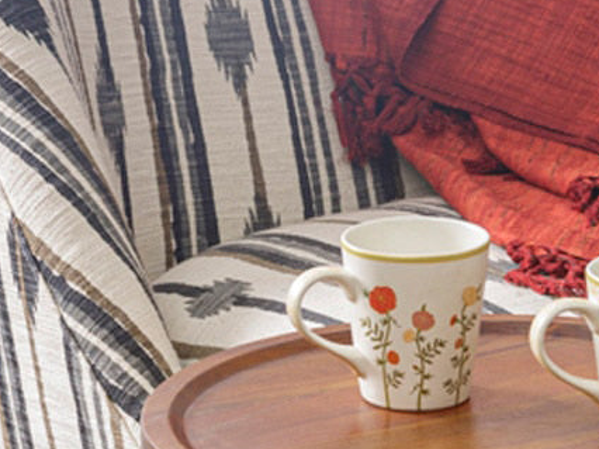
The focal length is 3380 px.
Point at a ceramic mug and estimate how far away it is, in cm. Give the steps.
Pixel: (405, 308)
Edge pixels: (404, 408), (408, 216)
Apparent span = √((408 - 404)² + (408 - 216)²) = 192 px
Physical span ≈ 11.0 cm
Distance = focal length · physical span / apparent span = 3380 · 11.0 / 192 = 193.6 cm
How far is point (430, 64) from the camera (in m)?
2.664
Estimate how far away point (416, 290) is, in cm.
189.4
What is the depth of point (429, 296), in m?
1.899
